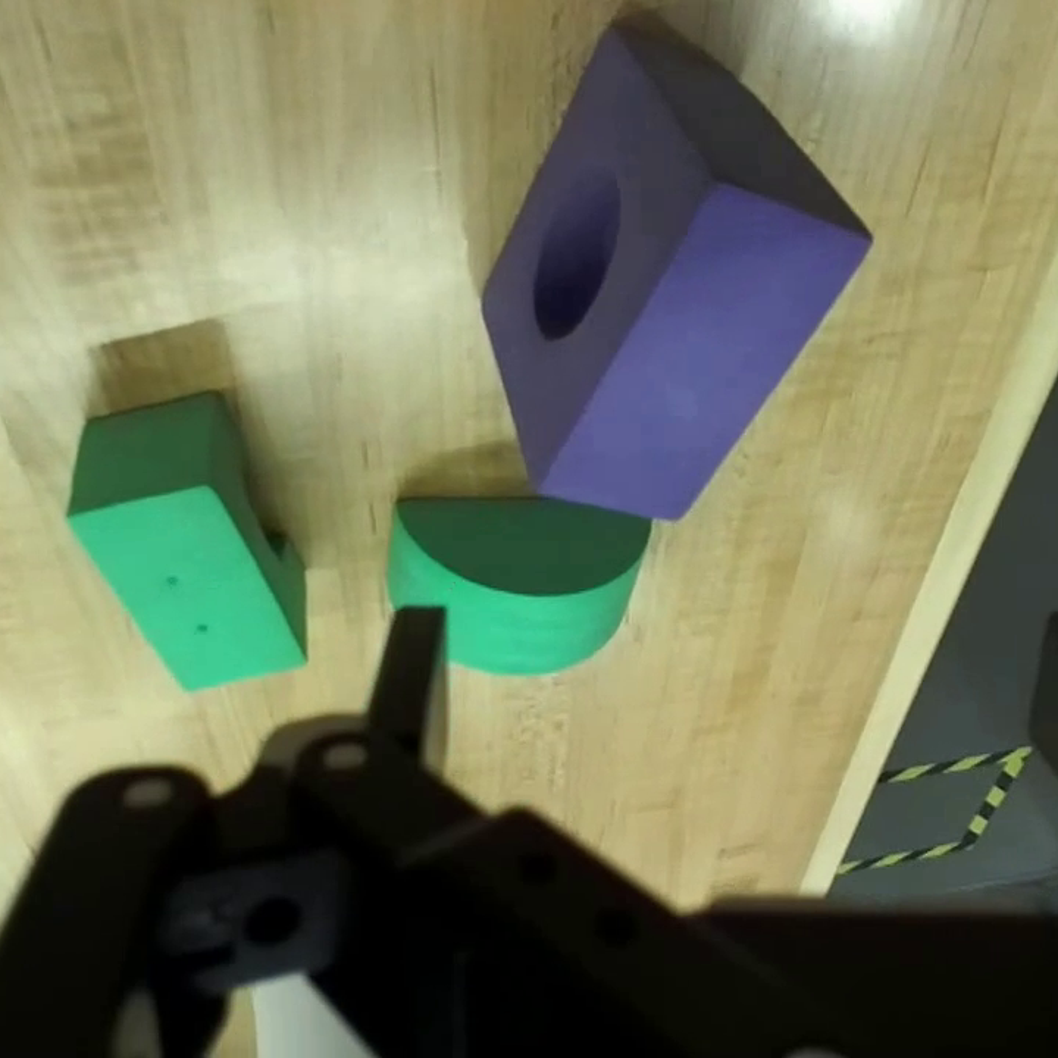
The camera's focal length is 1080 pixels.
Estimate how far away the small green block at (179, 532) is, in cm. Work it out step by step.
Actual size: about 8.1 cm
Edge pixels: (127, 411), (244, 679)
Apparent size = sqrt((244 - 127)^2 + (679 - 411)^2) = 292 px
Distance = focal length * actual size / apparent size = 1080 * 8.1 / 292 = 30.0 cm
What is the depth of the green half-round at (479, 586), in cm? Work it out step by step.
Actual size: about 7.4 cm
Edge pixels: (388, 586), (634, 586)
Apparent size = 634 - 388 = 246 px
Distance = focal length * actual size / apparent size = 1080 * 7.4 / 246 = 32.5 cm
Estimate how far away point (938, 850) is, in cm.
257.2
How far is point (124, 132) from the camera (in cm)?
23.4
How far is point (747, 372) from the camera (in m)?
0.216
